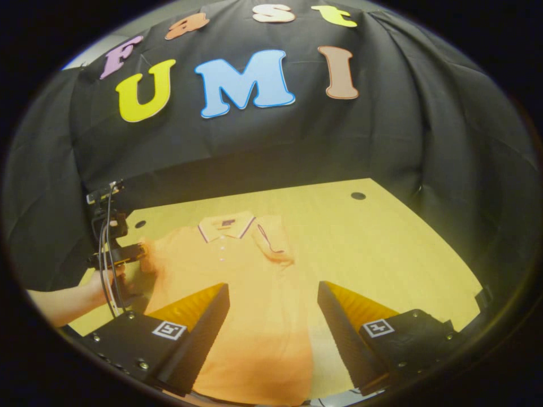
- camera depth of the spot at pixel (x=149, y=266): 35 cm
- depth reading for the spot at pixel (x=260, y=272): 34 cm
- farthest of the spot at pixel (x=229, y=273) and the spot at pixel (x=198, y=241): The spot at pixel (x=198, y=241)
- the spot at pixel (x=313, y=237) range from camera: 43 cm
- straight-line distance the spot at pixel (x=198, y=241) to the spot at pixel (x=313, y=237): 30 cm
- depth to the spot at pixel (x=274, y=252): 38 cm
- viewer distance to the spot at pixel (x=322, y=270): 33 cm
